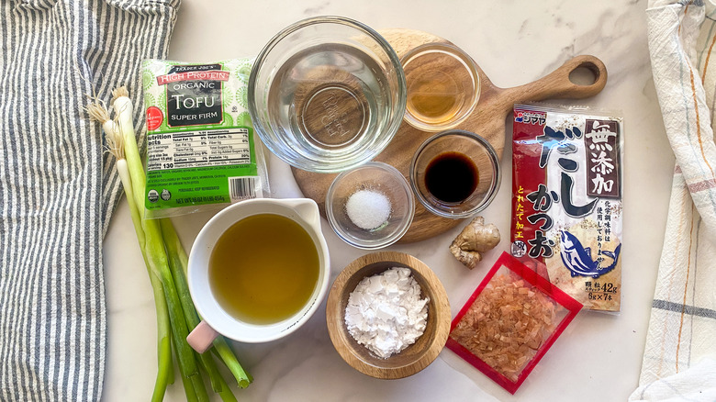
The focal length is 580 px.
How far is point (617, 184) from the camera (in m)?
0.543
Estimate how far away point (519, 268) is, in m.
0.545
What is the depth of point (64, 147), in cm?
54.7
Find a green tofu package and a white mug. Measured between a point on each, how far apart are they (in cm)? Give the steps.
Green tofu package: at (200, 137), depth ≈ 51.0 cm
White mug: at (210, 301), depth ≈ 50.0 cm
Difference in the image plane ≈ 14.3 cm
Depth difference = 51.0 - 50.0 = 1.0 cm
Straight-line distance = sqrt(difference in the image plane^2 + depth difference^2) = sqrt(14.3^2 + 1.0^2) = 14.3 cm
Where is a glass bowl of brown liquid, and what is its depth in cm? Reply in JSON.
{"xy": [440, 86], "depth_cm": 53.8}
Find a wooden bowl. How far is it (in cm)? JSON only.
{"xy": [410, 352], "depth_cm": 50.9}
